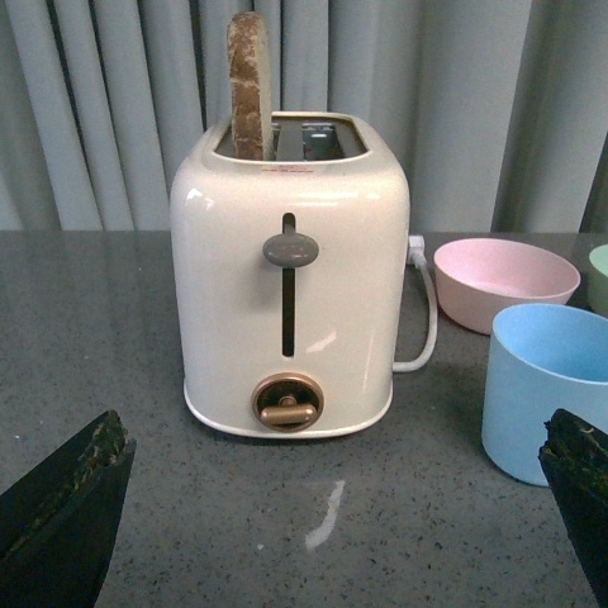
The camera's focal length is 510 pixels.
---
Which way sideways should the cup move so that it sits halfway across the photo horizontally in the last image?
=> left
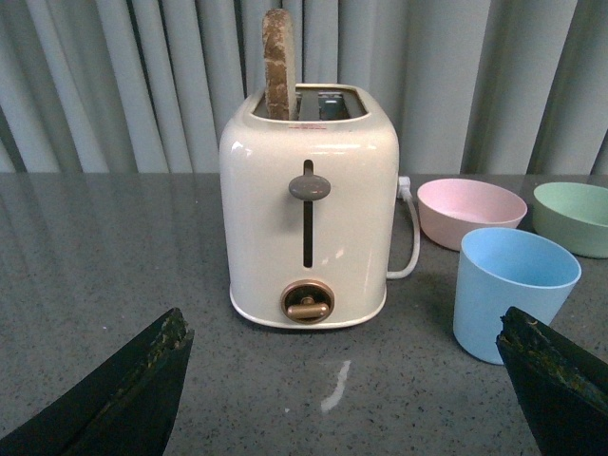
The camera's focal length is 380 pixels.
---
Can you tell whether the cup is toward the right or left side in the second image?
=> right
